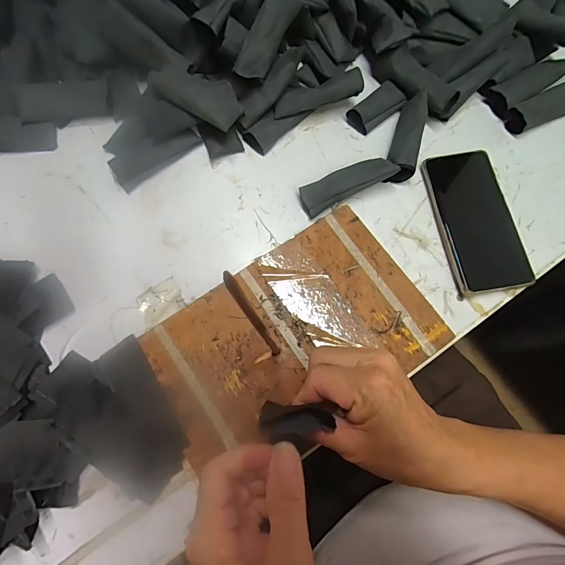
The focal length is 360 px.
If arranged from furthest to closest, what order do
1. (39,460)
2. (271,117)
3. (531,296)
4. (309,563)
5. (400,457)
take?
(531,296)
(271,117)
(39,460)
(400,457)
(309,563)

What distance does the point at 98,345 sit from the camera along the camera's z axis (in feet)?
1.176

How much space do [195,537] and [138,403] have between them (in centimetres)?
18.0

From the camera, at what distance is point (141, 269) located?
0.383m

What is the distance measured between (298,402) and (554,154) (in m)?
0.413

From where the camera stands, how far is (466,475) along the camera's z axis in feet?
0.702

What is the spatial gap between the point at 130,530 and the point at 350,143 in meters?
0.453

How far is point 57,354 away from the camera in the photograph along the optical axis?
1.162ft

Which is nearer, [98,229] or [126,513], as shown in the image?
[126,513]

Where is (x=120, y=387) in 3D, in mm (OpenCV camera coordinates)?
(-156, 101, 344)

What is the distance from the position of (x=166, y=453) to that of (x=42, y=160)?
36.5 cm

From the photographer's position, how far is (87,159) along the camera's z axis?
1.387 feet

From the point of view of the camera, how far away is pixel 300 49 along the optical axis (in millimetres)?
381

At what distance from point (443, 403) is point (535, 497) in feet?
0.499

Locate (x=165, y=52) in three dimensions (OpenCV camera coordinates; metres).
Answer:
(-0.129, -0.253, 0.393)

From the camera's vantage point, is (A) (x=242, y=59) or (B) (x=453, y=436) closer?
(B) (x=453, y=436)

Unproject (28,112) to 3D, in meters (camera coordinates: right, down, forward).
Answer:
(-0.299, -0.199, 0.420)

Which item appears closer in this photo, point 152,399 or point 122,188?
point 152,399

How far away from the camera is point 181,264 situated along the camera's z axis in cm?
38.2

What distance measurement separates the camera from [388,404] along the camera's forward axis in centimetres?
20.2

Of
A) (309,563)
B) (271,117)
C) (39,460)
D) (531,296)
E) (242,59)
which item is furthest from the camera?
(531,296)

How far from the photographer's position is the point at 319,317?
35.5cm

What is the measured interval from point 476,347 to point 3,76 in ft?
3.438
